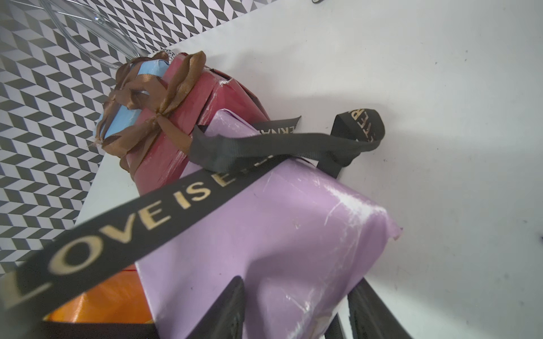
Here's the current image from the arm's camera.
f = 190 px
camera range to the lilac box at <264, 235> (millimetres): 91
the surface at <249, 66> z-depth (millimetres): 294
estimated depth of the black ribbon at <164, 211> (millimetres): 75
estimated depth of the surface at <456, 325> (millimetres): 111
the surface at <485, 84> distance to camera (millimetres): 142
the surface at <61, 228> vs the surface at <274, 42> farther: surface at <61, 228>
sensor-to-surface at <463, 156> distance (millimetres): 134
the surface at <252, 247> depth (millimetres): 92
